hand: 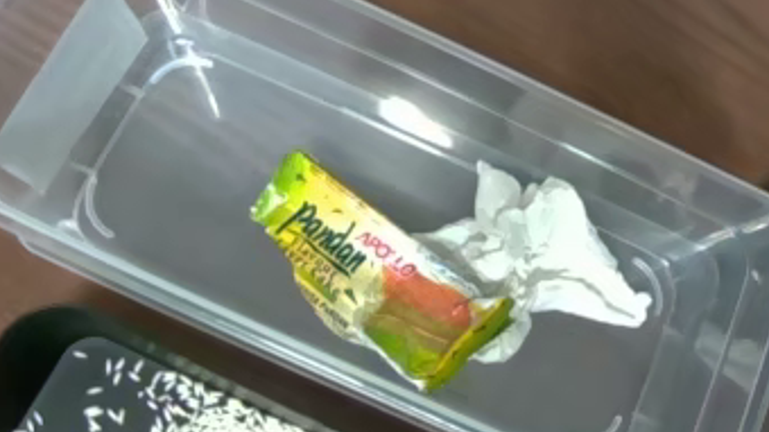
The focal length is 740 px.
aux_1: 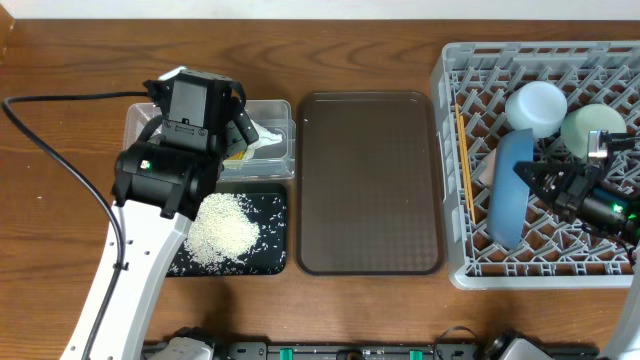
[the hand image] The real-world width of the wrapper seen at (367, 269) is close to 5.5 cm.
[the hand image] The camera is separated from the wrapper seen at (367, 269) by 34.2 cm.
